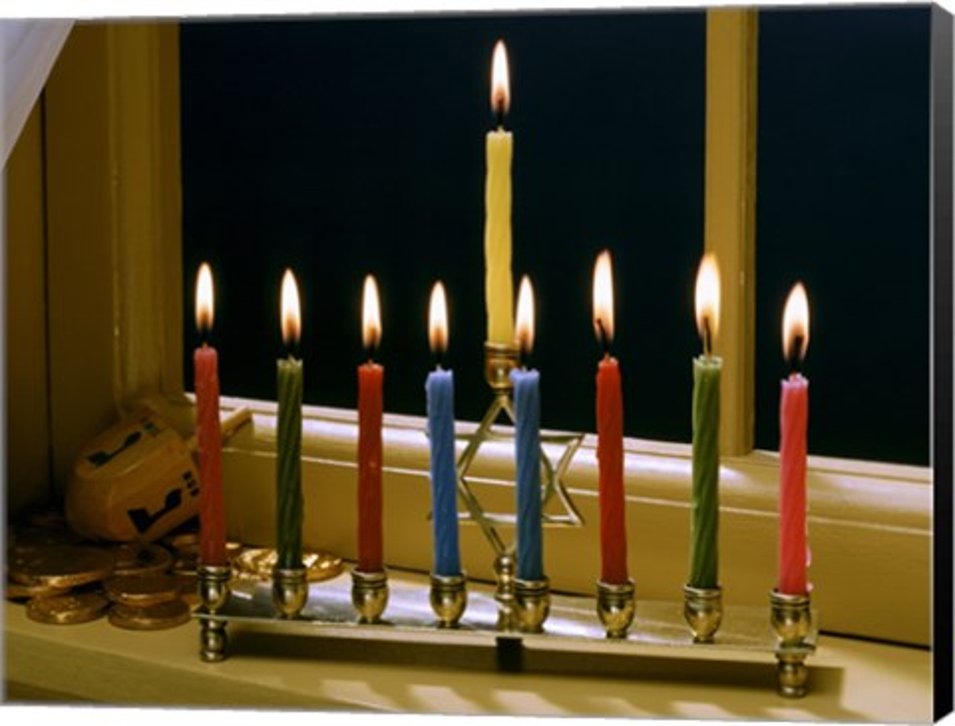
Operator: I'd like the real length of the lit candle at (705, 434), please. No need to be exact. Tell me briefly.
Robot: 12 cm or so.
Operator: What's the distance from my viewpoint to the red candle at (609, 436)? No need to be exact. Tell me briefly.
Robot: 86 cm from the camera.
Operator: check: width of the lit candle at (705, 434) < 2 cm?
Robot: yep
